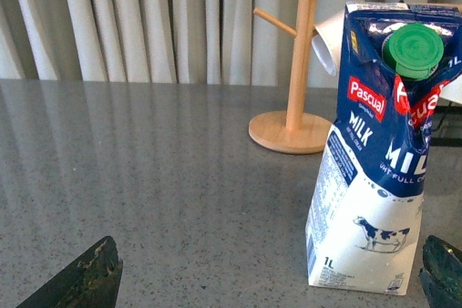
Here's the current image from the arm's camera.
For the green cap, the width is 30 mm.
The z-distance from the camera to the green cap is 200 mm.
